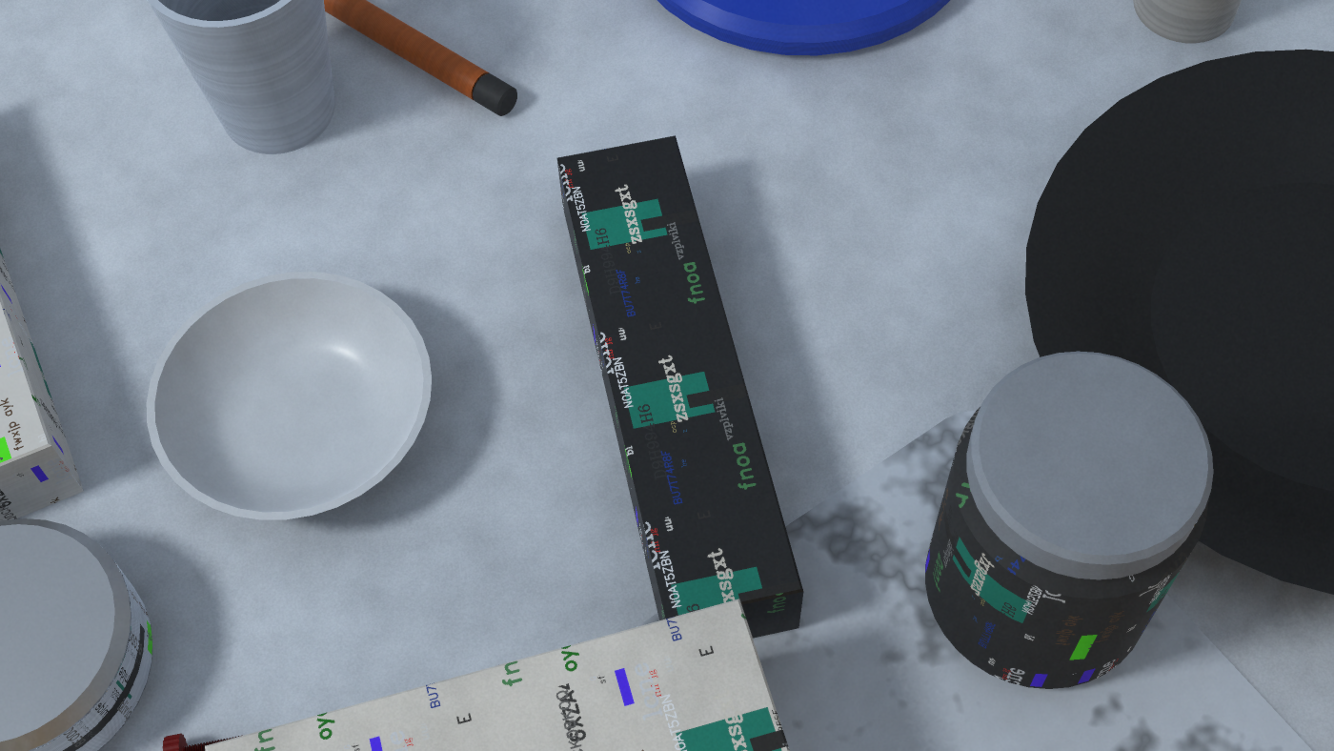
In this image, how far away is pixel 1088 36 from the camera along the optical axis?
0.728 m

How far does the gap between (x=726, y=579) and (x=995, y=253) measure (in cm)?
19.0

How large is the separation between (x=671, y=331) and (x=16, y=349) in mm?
234

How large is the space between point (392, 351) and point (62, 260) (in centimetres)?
14.7

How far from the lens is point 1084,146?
66.9 centimetres

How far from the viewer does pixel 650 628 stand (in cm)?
53.4

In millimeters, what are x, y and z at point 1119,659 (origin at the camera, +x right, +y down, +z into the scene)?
(151, 95, 576)

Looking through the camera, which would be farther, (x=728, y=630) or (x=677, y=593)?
(x=677, y=593)

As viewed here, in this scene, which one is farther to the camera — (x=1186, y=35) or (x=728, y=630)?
(x=1186, y=35)

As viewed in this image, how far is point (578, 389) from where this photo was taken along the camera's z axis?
0.647m

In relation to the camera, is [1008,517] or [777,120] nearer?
[1008,517]

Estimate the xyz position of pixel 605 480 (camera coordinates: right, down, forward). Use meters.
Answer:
(-0.022, 0.038, 0.628)

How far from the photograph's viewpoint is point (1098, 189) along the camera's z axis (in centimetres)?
66.7

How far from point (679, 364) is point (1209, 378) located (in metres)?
0.199

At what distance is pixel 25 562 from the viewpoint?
0.578 meters

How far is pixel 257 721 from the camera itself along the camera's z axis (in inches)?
23.03

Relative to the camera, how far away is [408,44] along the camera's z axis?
0.717 meters
